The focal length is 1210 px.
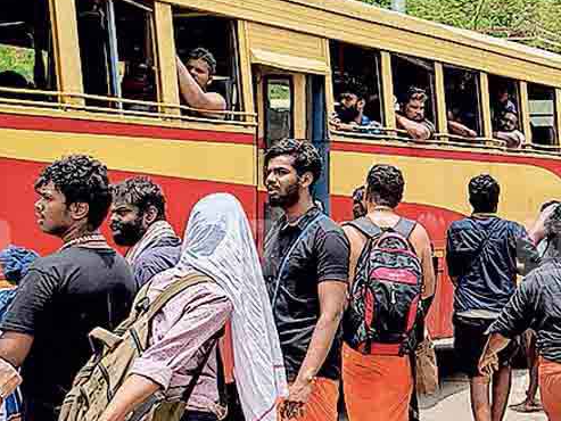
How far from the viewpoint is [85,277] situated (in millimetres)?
4474

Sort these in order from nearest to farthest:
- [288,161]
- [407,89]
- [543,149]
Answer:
1. [288,161]
2. [407,89]
3. [543,149]

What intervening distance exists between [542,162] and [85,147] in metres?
6.84

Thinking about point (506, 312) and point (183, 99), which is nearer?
point (506, 312)

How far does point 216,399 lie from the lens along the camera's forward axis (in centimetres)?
443

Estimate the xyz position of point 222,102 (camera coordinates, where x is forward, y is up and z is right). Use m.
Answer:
(8.73, 0.76, -0.41)

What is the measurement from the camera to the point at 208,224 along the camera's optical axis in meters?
4.34

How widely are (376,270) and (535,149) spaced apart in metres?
7.29

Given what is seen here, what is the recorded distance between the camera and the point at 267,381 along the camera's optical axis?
15.1 feet

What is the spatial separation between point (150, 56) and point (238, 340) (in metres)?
4.07

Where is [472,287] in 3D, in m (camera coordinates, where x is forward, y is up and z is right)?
(8.83, -0.57, 1.42)

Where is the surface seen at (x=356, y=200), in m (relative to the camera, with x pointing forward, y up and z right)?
(9.21, 0.07, 0.58)

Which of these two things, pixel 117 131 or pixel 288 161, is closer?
pixel 288 161

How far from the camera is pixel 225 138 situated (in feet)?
28.7

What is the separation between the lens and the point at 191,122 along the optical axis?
27.8ft

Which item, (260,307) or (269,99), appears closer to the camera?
(260,307)

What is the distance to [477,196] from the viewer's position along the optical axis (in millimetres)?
8364

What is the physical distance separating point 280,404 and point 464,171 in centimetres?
679

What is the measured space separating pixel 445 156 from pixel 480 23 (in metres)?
13.6

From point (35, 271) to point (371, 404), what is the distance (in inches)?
94.3

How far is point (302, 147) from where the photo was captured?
18.4 feet

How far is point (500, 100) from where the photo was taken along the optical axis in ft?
41.6

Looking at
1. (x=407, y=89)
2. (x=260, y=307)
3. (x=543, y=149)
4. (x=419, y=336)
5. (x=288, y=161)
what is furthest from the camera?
(x=543, y=149)
